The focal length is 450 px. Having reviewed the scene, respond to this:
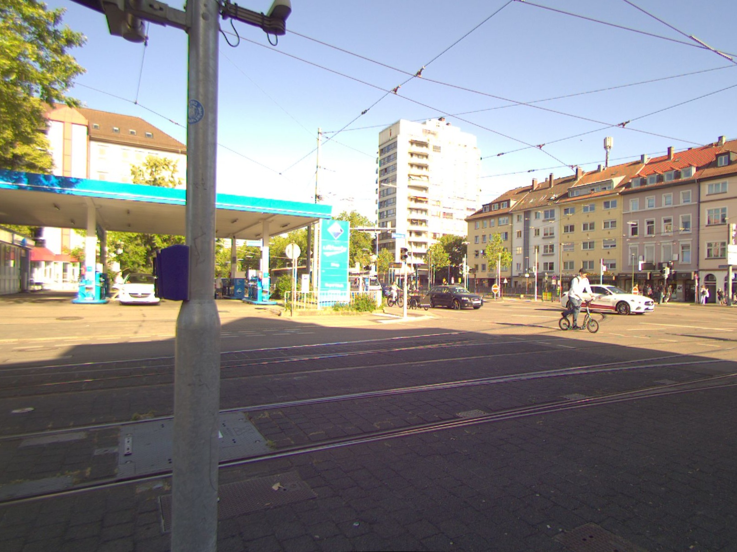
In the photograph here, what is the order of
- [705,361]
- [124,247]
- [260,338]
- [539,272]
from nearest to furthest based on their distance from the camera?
1. [705,361]
2. [260,338]
3. [124,247]
4. [539,272]

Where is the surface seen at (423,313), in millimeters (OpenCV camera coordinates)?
(2418, 1584, 19772)

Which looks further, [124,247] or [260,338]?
[124,247]

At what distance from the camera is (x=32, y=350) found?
29.6 feet

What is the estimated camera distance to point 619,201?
61654mm

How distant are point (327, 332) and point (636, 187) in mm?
61526

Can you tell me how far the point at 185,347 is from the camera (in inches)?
356

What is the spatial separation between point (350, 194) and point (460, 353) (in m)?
25.0

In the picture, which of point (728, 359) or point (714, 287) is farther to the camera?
point (714, 287)

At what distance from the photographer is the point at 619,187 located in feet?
201

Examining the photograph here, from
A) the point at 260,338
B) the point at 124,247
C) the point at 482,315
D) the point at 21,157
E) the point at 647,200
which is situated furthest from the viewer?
the point at 647,200

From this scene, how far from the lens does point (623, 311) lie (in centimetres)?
2112

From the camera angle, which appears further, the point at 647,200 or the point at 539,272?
the point at 539,272

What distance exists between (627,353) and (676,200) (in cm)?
5793

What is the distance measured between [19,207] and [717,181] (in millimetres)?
65010

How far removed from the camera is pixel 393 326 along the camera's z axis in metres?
13.7

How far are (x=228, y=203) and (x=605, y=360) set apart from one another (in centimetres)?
1860

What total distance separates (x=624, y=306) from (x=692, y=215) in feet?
139

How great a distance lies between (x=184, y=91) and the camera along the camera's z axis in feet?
5.43

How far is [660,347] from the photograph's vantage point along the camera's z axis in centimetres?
945

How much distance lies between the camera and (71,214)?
2750 centimetres

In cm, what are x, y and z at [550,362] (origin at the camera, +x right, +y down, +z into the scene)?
(309, 141, 754)

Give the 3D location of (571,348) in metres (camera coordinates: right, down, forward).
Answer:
(4.14, 1.43, 9.00)
